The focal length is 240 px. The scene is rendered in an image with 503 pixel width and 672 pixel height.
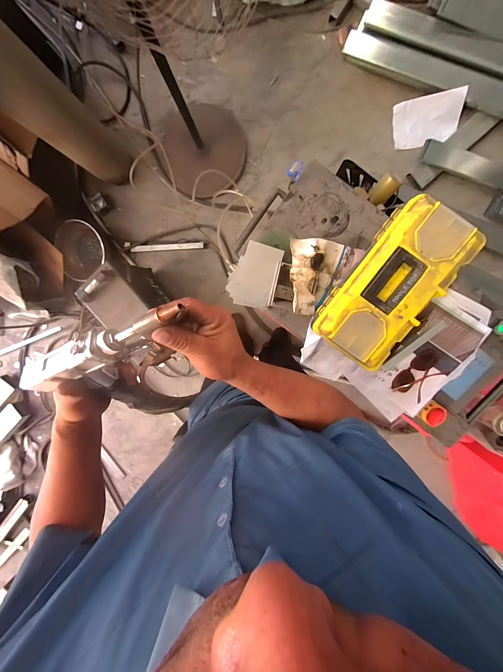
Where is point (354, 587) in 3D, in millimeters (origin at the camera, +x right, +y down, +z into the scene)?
(75, 182, 176)

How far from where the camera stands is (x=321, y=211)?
0.673 metres

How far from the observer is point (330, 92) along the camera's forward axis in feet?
4.218

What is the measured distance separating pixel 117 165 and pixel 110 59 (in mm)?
675

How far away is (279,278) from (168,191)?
115.3 centimetres

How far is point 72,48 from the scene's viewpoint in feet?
4.596

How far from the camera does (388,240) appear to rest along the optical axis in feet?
1.689

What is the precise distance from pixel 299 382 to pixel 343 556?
194 mm

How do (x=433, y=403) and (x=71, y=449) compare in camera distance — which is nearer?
(x=71, y=449)

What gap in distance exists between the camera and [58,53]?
1.385 meters

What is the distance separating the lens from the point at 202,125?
4.188 feet

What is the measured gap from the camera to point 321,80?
50.77 inches

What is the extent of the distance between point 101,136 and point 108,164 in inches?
4.95

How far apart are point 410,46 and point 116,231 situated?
6.076 ft

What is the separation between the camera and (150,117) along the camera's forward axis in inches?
54.67

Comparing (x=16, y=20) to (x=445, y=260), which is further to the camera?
(x=16, y=20)

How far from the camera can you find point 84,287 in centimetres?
108.7

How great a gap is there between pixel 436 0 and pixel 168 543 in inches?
86.50

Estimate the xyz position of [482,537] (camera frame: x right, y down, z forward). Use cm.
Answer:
(130.5, 113.4, 137.1)

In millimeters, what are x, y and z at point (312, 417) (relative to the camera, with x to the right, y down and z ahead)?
(89, 119, 359)

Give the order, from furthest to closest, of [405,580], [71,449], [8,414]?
[8,414]
[71,449]
[405,580]

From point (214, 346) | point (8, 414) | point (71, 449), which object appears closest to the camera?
point (214, 346)

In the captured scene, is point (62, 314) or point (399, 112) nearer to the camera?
point (399, 112)
